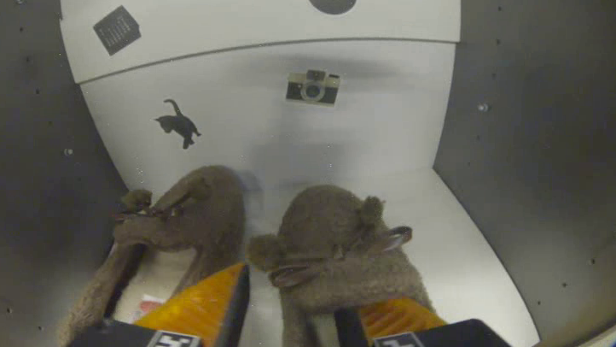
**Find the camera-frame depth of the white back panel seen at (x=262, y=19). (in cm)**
17.4 centimetres.

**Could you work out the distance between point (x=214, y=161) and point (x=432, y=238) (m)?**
0.215 metres.

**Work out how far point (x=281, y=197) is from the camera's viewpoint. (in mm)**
275 millimetres.

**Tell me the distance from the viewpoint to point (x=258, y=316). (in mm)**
171 millimetres.

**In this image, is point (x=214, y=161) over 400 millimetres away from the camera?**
Nope.

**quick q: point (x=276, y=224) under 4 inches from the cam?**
Nope.

